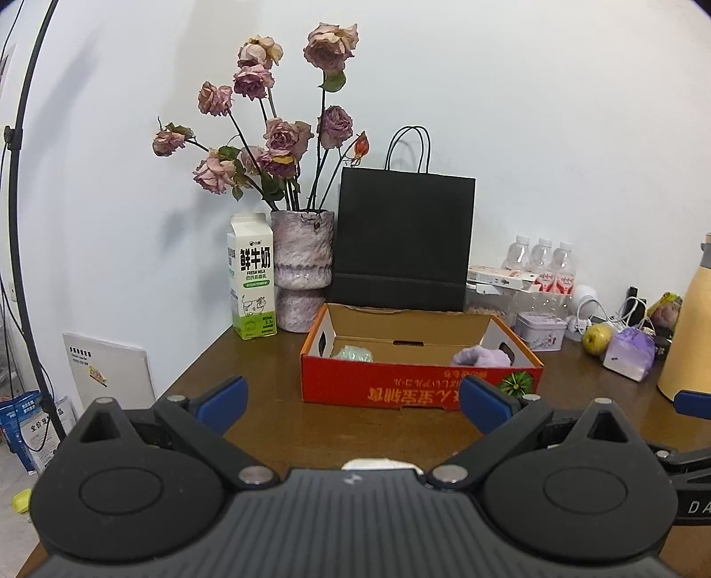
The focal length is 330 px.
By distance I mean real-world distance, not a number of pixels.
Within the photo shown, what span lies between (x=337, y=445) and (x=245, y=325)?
33.1 cm

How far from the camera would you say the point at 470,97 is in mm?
610

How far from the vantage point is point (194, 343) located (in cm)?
80.6

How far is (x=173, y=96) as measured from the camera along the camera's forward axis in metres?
0.634

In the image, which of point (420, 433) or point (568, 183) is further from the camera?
point (568, 183)

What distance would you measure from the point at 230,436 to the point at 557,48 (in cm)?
105.2

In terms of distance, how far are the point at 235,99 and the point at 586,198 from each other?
0.878m

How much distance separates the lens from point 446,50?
1.906 ft

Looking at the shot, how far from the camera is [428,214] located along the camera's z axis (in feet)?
1.912

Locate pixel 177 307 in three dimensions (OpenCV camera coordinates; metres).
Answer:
(-0.460, 0.028, 0.781)

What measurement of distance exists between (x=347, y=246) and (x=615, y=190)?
71.9cm

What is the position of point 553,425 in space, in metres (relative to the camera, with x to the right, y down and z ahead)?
(0.059, 0.038, 0.079)

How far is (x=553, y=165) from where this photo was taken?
2.082ft

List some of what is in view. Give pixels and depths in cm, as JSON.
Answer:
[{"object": "milk carton", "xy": [252, 277], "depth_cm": 58.3}, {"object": "open red cardboard box", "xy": [420, 393], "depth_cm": 40.7}, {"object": "black paper bag", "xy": [402, 242], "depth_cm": 60.1}]

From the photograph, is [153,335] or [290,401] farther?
[153,335]

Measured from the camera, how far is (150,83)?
62.1cm

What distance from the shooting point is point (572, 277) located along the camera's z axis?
2.154 feet

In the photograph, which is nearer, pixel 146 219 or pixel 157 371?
pixel 146 219
